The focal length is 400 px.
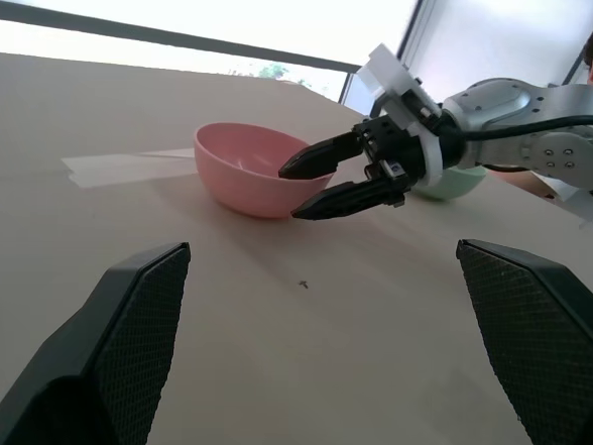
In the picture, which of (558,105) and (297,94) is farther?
(297,94)

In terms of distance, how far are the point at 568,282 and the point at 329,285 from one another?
0.801ft

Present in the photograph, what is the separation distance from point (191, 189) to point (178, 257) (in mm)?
303

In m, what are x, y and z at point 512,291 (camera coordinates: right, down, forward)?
(0.043, 0.014, 0.079)

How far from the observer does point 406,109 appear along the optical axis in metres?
0.292

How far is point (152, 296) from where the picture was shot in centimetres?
7.7

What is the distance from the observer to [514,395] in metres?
0.083

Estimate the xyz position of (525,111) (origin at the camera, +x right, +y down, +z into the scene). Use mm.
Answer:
(177, -86, 307)

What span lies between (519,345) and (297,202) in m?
0.270

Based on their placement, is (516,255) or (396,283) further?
(396,283)

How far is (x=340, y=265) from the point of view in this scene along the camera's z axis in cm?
34.0

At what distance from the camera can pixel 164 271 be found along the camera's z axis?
0.086 meters

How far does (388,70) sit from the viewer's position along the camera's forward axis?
0.282 metres

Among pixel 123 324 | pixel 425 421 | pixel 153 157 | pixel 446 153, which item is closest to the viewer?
pixel 123 324

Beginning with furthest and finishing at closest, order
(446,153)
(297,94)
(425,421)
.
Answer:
(297,94), (446,153), (425,421)

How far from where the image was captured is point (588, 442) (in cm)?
6.3

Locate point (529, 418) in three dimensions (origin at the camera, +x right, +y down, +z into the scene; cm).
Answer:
(4.5, 3.8, 7.7)

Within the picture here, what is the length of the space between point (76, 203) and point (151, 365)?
289 mm

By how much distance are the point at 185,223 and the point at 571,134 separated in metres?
0.302

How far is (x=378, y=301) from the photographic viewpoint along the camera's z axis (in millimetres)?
310

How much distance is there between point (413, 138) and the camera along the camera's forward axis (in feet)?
0.981

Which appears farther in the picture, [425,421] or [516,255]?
[425,421]
